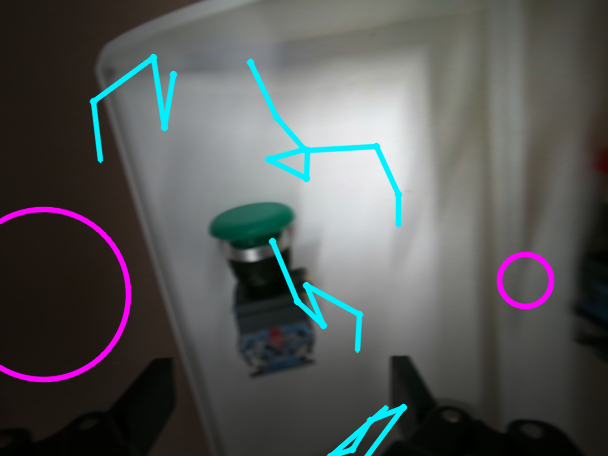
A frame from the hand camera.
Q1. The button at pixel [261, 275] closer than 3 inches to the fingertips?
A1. yes

